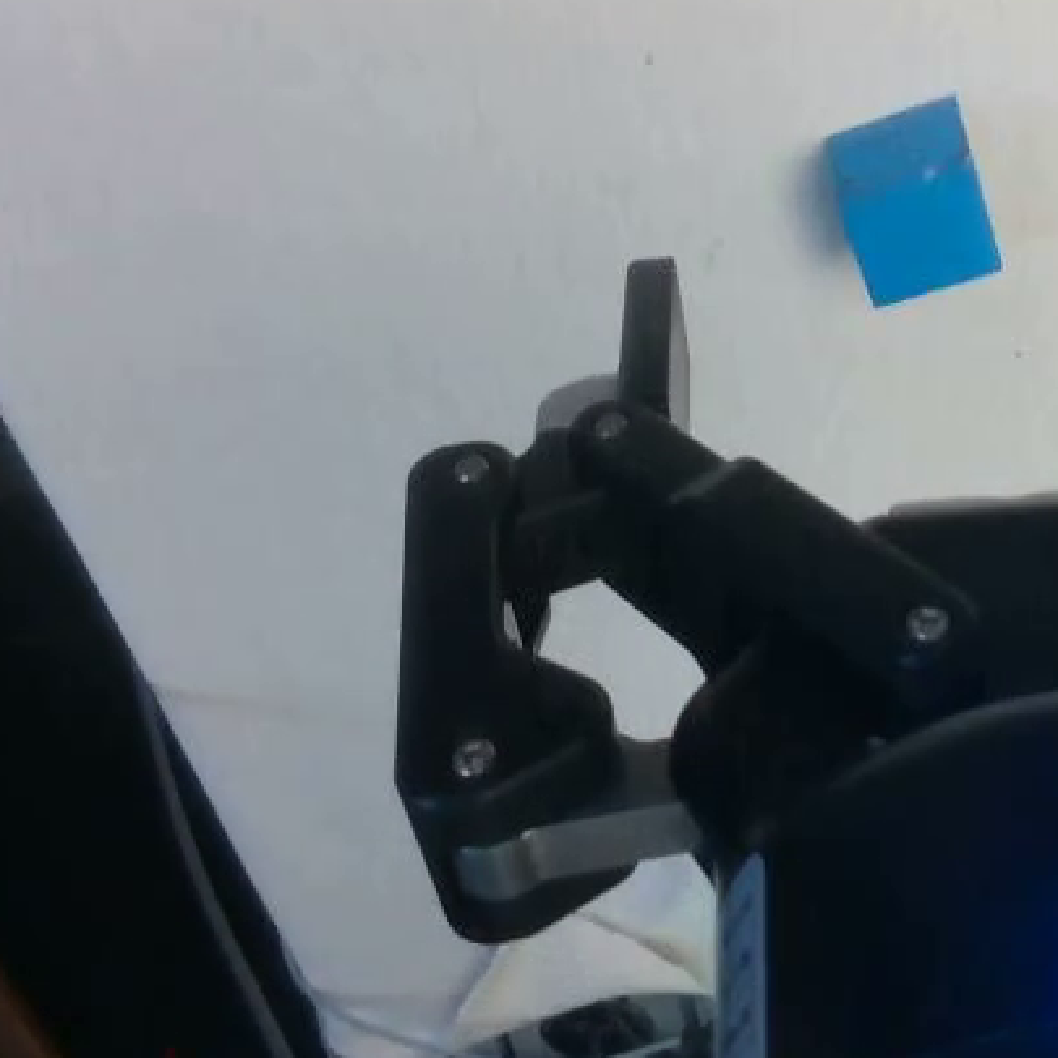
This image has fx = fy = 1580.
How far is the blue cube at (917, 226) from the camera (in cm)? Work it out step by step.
Actual span ≈ 6.5 cm
Endpoints: (887, 119), (935, 287)
Span in the image = √((935 − 887)² + (287 − 119)²) = 175 px
Depth = focal length × actual span ÷ span in the image = 1580 × 6.5 ÷ 175 = 58.7 cm
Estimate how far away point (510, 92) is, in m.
0.58
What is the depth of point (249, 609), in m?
0.75
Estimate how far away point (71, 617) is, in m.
0.78
